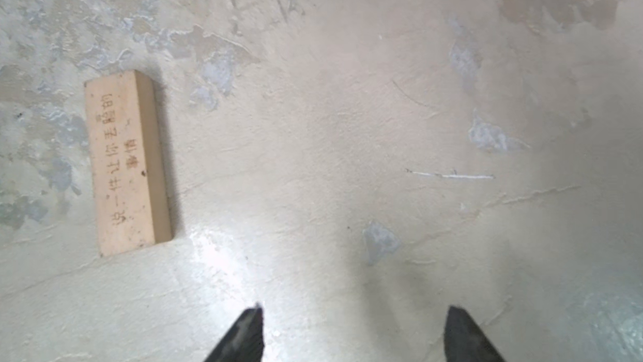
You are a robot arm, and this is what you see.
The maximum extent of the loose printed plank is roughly 74 mm.
